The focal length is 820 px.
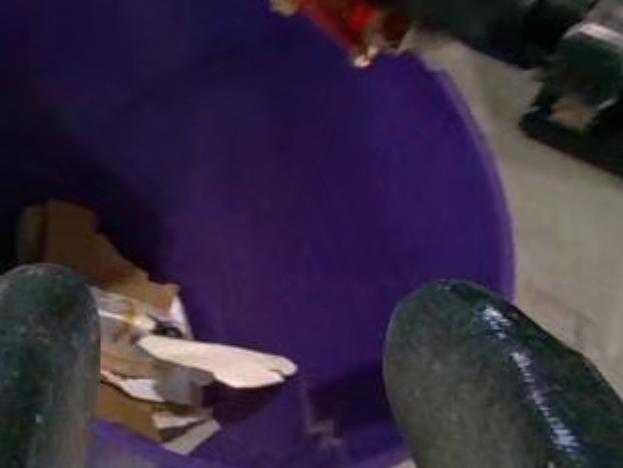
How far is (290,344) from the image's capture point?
0.481m

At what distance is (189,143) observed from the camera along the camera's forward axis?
503 millimetres

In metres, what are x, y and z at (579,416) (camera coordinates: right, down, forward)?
(0.022, 0.016, 0.073)

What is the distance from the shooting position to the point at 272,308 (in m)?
0.503

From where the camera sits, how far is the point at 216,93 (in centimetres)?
47.4

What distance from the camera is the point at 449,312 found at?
97 mm

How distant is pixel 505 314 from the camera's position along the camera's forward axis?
9.2 cm

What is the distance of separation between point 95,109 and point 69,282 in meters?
0.395

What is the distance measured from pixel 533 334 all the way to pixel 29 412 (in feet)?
0.165

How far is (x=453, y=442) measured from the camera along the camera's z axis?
8.7 centimetres

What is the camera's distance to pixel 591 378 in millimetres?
81

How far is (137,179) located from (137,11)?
14.0cm

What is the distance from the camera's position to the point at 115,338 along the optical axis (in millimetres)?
499

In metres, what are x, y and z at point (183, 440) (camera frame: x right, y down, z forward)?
(-0.082, 0.132, 0.515)

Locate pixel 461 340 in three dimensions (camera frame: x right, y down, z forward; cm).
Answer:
(1.6, 1.1, 9.0)
